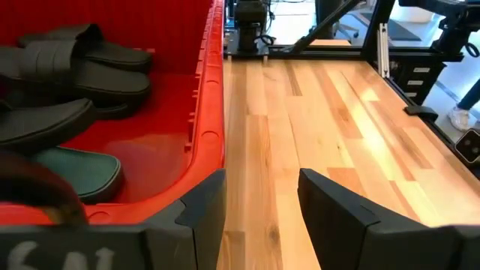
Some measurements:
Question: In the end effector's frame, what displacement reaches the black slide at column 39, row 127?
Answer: 9.3 inches left, 1.0 inches down, 6.3 inches forward.

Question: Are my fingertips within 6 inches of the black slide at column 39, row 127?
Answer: No.

